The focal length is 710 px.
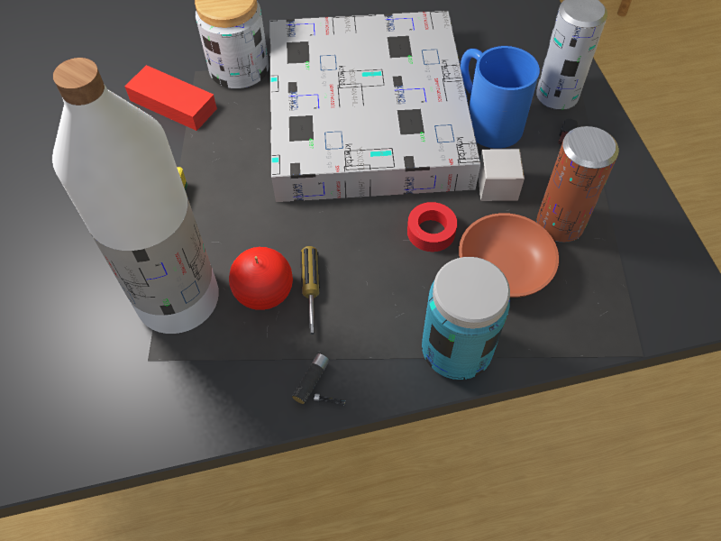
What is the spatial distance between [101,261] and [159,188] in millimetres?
257

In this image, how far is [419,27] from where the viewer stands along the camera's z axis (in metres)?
0.91

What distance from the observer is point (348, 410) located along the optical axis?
2.263 ft

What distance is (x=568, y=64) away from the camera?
82.7 cm

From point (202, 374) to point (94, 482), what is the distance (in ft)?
0.45

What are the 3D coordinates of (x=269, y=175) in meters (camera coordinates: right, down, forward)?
(-0.107, -0.112, 0.842)

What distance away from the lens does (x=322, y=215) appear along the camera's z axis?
0.81 meters

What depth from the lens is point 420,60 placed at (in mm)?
875

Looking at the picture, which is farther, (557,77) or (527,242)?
(557,77)

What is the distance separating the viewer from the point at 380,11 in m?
1.00

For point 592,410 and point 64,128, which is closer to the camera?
point 64,128

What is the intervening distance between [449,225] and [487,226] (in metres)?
0.04

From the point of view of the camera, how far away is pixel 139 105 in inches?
35.62

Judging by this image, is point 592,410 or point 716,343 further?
point 592,410

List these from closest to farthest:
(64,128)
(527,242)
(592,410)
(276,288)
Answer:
1. (64,128)
2. (276,288)
3. (527,242)
4. (592,410)

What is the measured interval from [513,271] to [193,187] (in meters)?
0.38

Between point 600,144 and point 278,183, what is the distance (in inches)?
13.37

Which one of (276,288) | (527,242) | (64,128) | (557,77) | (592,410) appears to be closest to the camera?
(64,128)

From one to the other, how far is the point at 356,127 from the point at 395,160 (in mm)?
66

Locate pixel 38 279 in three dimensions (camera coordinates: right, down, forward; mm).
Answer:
(-347, 10, 770)

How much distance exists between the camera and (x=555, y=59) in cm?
83.3

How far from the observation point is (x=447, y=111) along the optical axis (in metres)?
0.83

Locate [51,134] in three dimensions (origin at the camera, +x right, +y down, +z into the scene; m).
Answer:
(-0.380, -0.167, 0.879)
